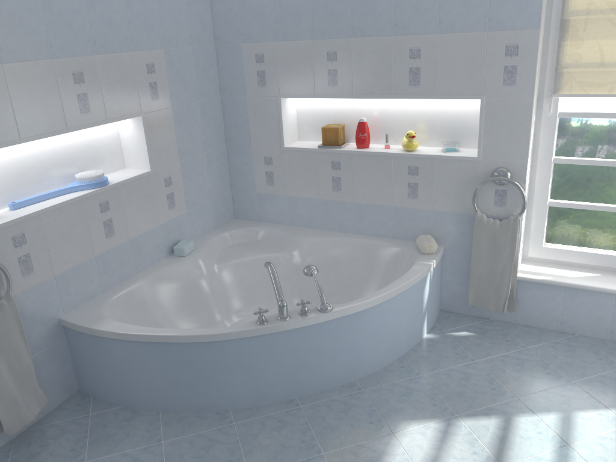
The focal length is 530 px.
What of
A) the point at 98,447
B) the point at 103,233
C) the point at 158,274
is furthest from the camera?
the point at 158,274

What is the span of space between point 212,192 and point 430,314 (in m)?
1.66

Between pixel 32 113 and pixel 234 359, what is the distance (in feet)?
4.78

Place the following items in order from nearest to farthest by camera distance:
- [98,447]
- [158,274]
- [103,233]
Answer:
1. [98,447]
2. [103,233]
3. [158,274]

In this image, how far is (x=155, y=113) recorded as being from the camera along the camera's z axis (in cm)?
311

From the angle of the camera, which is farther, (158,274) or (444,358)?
(158,274)

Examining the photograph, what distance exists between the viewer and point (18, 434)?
2.55 m

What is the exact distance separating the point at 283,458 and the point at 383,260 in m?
1.44

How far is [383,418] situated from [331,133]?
175 cm

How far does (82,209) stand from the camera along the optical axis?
2.72 metres

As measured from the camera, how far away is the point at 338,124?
347cm

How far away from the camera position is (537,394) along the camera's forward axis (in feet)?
8.57

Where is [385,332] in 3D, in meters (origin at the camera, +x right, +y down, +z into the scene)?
(0.41, 0.54, 2.82)

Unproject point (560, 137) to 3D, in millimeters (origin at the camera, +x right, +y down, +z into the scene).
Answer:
(1394, -517, 2947)

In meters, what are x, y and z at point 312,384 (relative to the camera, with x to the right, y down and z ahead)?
(0.02, 0.77, 2.68)

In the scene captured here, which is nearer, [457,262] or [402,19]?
[402,19]

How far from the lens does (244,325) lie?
2.50 meters

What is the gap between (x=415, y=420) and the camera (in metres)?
2.49

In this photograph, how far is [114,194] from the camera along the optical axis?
2903mm

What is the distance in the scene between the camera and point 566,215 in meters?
3.07

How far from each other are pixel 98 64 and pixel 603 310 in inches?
118

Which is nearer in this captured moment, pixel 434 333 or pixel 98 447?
pixel 98 447

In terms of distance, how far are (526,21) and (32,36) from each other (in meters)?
2.34
